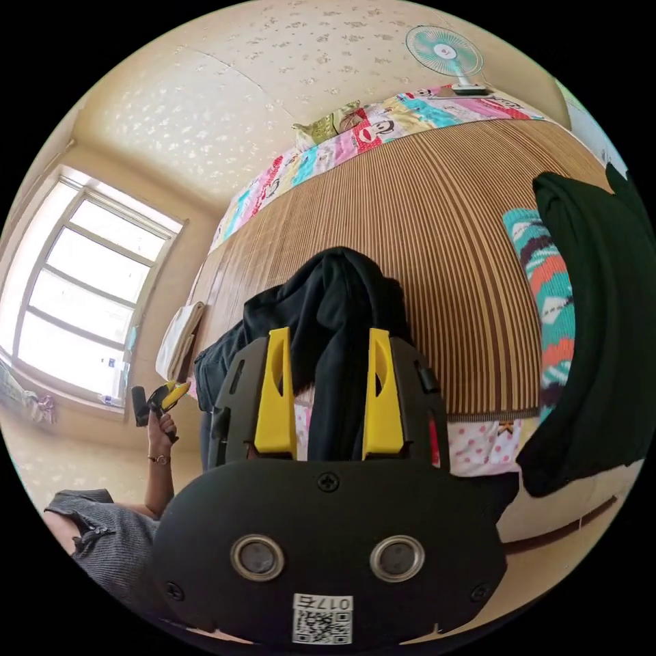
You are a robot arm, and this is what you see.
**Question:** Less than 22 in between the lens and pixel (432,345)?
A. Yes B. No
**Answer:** A.

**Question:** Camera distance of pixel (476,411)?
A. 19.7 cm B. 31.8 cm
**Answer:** A.

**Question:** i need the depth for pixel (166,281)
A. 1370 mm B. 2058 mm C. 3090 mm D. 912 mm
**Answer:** A.

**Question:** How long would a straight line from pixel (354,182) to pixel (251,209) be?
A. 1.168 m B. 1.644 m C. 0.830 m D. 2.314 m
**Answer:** C.

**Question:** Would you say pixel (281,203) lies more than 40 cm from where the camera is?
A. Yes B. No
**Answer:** A.

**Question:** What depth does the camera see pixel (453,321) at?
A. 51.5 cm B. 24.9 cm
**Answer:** B.

